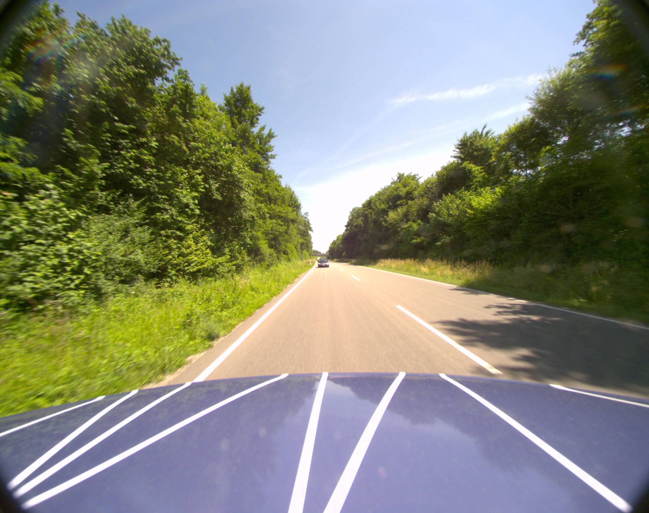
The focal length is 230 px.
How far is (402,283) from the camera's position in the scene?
42.1ft

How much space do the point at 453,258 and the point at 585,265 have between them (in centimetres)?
1049

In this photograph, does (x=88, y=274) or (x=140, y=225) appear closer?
(x=88, y=274)

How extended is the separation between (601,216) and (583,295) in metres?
7.56

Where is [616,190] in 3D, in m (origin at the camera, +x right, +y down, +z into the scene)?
(14.61, -3.43, 11.44)

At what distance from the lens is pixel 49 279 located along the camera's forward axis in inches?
208

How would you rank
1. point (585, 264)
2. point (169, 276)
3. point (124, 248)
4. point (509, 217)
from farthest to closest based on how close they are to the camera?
point (509, 217), point (585, 264), point (169, 276), point (124, 248)

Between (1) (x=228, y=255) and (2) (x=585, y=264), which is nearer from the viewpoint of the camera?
(2) (x=585, y=264)

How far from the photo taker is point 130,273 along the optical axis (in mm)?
7391

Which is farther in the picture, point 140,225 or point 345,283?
point 345,283

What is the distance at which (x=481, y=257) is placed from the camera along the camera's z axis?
16139 millimetres

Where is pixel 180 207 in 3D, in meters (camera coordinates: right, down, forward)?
(-6.01, -2.12, 9.41)

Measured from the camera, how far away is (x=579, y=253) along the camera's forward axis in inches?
399

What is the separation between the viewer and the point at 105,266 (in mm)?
6605

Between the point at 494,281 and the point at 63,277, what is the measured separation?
1488 cm

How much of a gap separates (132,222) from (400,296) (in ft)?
32.6

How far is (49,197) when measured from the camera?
18.3 feet

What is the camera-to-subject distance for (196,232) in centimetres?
1155

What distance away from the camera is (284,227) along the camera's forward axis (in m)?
29.7

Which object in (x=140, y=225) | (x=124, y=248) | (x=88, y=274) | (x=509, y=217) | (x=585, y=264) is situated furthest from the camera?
(x=509, y=217)

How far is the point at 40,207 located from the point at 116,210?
2.04 m

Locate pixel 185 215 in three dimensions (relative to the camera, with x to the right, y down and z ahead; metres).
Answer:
(-6.87, -2.12, 11.16)

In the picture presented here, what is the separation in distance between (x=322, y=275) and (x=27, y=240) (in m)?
16.7
